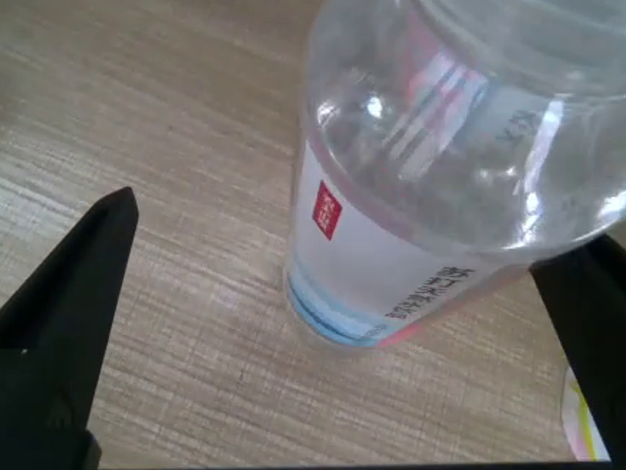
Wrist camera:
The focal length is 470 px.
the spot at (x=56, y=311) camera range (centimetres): 7.8
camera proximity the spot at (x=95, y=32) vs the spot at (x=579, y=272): spot at (x=579, y=272)
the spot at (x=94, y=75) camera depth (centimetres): 22.8
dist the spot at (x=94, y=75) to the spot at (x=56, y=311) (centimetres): 18.9
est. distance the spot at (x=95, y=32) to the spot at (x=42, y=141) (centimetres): 6.9
